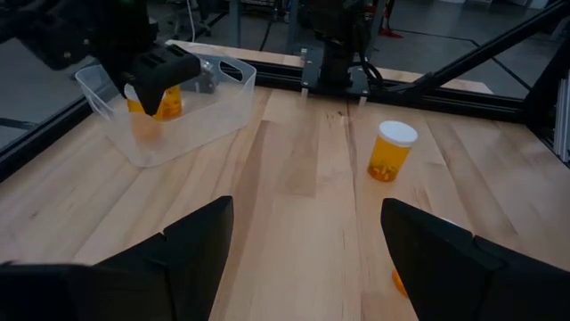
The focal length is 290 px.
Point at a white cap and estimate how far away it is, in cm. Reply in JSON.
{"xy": [398, 134], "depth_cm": 34.0}
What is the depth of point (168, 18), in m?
3.404
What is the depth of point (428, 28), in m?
3.701
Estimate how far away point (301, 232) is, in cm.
30.0
